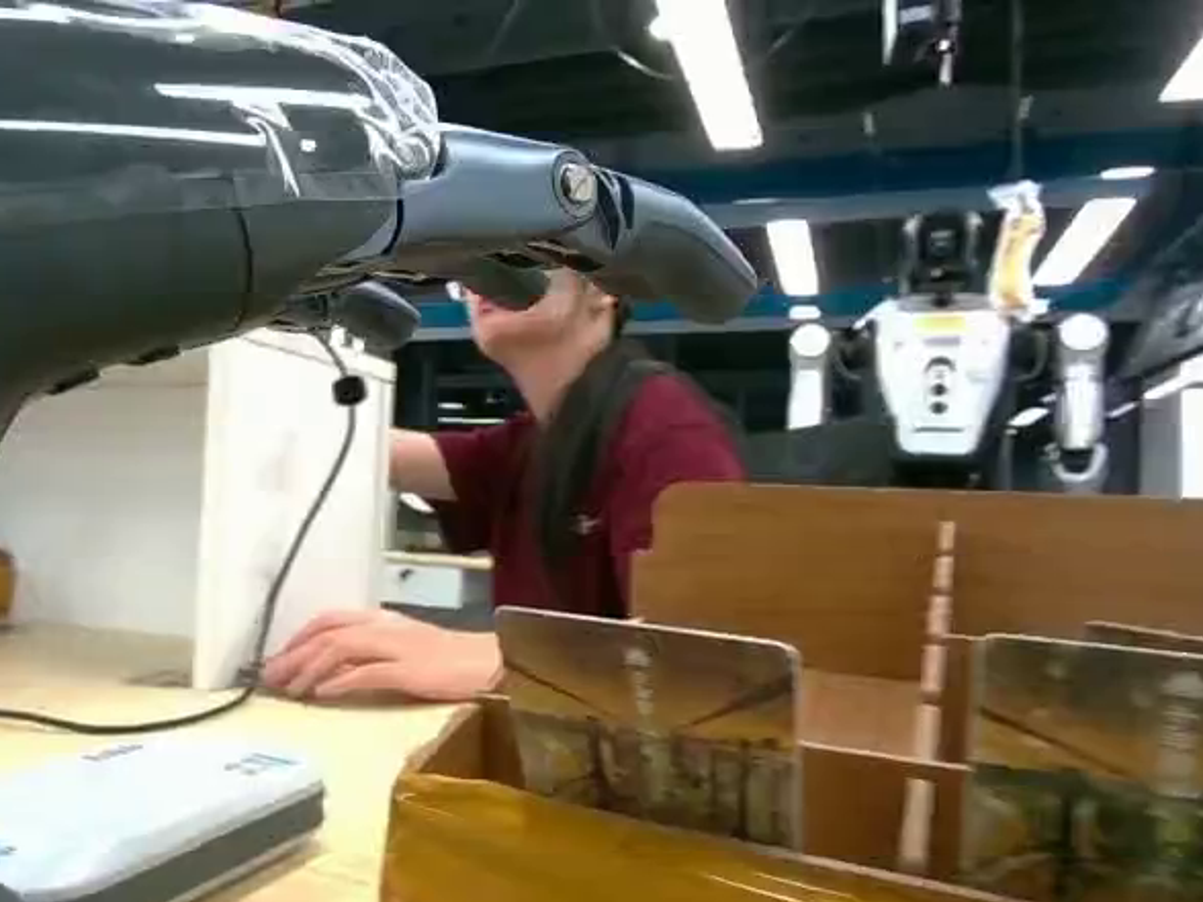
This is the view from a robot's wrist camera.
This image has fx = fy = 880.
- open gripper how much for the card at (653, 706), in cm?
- 5.4 centimetres
